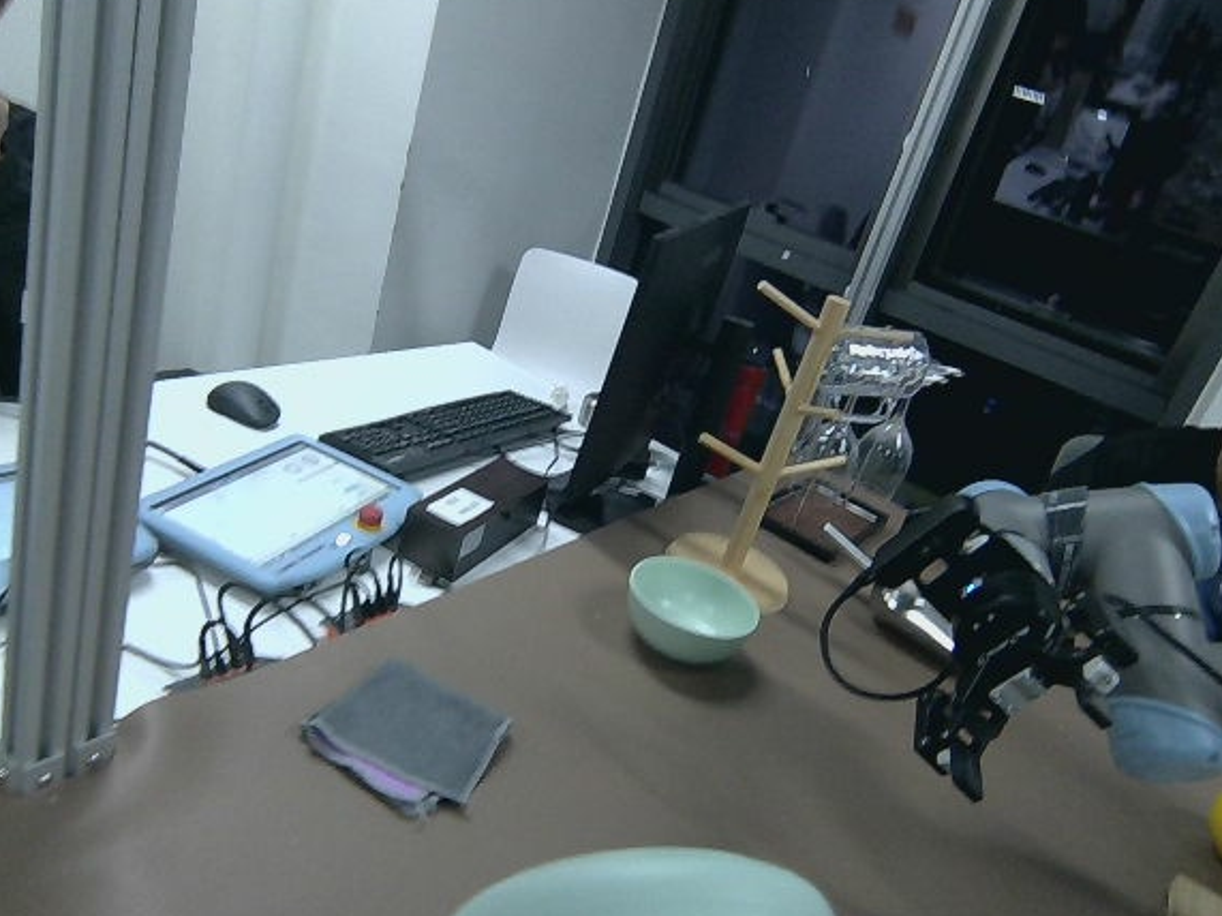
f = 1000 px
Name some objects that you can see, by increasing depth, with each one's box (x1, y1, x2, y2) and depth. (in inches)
gray cloth: [304, 661, 511, 815]; 30.1 in
light green bowl: [629, 556, 760, 663]; 40.5 in
black computer monitor: [550, 205, 749, 531]; 45.8 in
black power adapter box: [389, 458, 548, 582]; 45.9 in
wine glass: [790, 396, 858, 507]; 50.7 in
wine glass: [852, 398, 914, 499]; 52.9 in
black computer mouse: [208, 381, 280, 430]; 54.8 in
black keyboard: [319, 392, 569, 479]; 57.2 in

